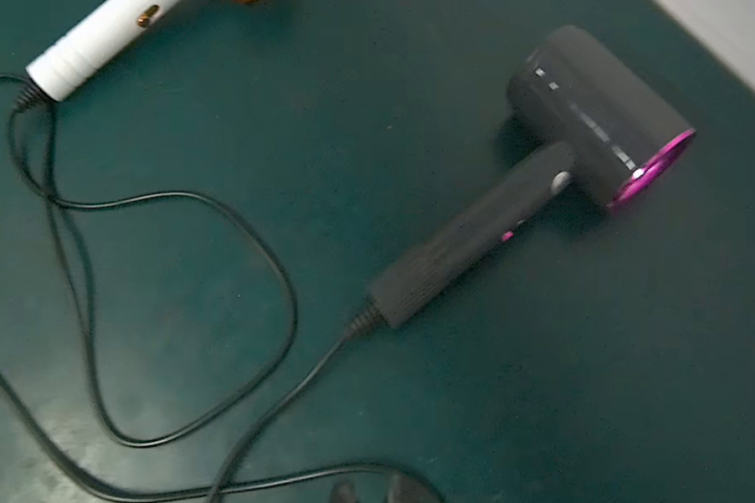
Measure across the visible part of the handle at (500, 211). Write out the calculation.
Real size: about 16.9 cm
Edge pixels: (377, 309), (572, 154)
Apparent size = sqrt((572 - 377)^2 + (309 - 154)^2) = 249 px
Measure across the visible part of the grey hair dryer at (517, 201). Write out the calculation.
Real size: about 20.5 cm
Edge pixels: (426, 304), (633, 72)
Apparent size = sqrt((633 - 426)^2 + (304 - 72)^2) = 311 px
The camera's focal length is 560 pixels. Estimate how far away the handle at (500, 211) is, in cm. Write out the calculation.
Depth = focal length * real size / apparent size = 560 * 16.9 / 249 = 38.0 cm
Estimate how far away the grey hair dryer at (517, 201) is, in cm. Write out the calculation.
Depth = focal length * real size / apparent size = 560 * 20.5 / 311 = 36.9 cm
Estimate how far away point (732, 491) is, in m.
0.348
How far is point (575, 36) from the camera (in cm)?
40.8
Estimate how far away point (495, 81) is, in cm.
47.9
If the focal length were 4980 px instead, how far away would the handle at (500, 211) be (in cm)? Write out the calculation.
Depth = focal length * real size / apparent size = 4980 * 16.9 / 249 = 338.0 cm
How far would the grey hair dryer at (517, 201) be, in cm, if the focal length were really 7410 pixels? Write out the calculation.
Depth = focal length * real size / apparent size = 7410 * 20.5 / 311 = 488.4 cm
